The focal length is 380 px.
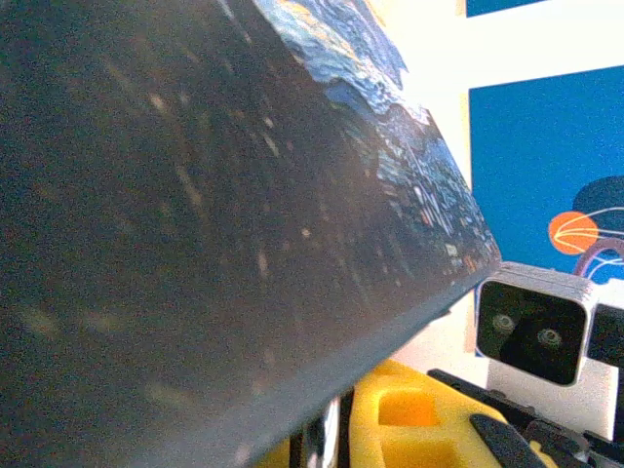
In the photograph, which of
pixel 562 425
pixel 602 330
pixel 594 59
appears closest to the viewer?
pixel 602 330

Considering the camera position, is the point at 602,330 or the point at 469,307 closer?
the point at 602,330

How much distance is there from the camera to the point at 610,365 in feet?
0.51

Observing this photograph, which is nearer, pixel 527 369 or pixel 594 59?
pixel 527 369

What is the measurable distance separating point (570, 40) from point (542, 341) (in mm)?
569

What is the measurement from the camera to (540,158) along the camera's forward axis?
55.9cm

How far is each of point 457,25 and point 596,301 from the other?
0.58 m

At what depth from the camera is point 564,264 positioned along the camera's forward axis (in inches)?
21.60

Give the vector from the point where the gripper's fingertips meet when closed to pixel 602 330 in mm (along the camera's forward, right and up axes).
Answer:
(58, 114, -4)

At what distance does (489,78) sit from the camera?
58.2 cm

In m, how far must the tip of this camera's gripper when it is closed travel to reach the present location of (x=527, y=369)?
0.12

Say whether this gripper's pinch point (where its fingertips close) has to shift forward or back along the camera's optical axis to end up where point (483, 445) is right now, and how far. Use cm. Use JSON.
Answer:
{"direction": "back", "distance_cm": 3.8}

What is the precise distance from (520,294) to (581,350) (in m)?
0.03

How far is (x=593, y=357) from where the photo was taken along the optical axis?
157mm

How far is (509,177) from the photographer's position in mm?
574

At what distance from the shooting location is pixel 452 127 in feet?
1.98

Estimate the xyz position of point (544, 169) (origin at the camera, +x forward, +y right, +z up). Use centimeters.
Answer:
(55.6, 33.9, 9.2)

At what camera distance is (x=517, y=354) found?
6.57 inches

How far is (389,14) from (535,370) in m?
0.64

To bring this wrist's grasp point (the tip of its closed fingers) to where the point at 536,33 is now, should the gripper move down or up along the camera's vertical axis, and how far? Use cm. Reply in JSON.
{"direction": "up", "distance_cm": 32.6}

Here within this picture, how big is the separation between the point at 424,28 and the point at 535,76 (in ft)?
0.61

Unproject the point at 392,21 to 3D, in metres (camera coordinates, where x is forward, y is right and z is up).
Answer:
(0.634, 0.132, 0.350)

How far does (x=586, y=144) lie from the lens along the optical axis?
1.762 ft

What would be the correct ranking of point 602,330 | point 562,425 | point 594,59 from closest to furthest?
1. point 602,330
2. point 562,425
3. point 594,59

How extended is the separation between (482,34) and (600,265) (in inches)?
15.04

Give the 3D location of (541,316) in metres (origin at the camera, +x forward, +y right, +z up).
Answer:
(0.158, 0.095, -0.035)

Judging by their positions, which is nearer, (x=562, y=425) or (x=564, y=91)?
(x=562, y=425)
